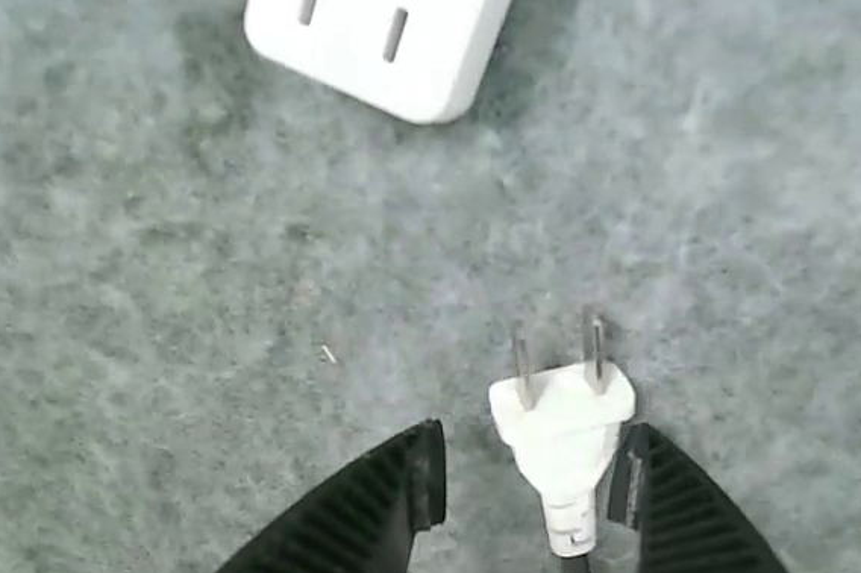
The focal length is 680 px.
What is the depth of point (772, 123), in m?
0.108
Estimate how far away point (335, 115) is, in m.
0.117
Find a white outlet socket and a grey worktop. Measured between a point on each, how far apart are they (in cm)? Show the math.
White outlet socket: pixel (381, 26), depth ≈ 9.0 cm
Grey worktop: pixel (782, 190), depth ≈ 11.2 cm
Difference in the image plane ≈ 6.4 cm
Depth difference = 11.2 - 9.0 = 2.2 cm
Distance = √(difference in the image plane² + depth difference²) = √(6.4² + 2.2²) = 6.8 cm
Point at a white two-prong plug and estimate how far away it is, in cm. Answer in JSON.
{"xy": [558, 419], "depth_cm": 12.8}
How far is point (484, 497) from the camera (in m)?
0.148
